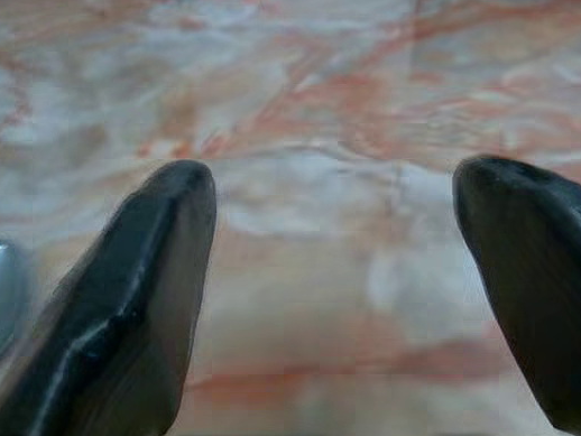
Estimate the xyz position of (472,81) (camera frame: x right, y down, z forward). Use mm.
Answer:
(145, -109, 357)

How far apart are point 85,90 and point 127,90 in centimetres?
4.3

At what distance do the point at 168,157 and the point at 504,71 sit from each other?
0.915 ft

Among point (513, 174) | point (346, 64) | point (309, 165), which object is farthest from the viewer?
point (346, 64)

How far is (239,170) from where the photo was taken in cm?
26.7

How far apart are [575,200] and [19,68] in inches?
21.74

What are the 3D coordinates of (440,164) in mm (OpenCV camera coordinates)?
(86, -31, 258)

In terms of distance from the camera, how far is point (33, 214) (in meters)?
0.250

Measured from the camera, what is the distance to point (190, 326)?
0.253ft

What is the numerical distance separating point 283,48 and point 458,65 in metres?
0.171

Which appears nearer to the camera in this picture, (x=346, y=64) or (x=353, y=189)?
(x=353, y=189)

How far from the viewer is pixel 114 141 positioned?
317mm

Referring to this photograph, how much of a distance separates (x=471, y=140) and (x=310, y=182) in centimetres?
10.8

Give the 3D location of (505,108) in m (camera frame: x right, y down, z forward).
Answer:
(0.150, -0.077, 0.314)

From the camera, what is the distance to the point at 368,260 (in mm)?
197

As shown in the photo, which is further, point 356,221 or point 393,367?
point 356,221

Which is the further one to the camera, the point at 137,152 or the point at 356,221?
the point at 137,152

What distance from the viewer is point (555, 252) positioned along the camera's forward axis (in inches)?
2.63

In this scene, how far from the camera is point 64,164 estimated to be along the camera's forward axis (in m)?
0.296

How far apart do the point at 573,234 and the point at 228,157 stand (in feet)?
0.766

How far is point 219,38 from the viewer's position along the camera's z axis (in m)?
0.497

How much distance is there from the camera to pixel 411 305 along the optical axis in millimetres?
174

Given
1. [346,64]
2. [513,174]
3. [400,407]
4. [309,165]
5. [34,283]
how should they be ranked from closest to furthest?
[513,174], [400,407], [34,283], [309,165], [346,64]
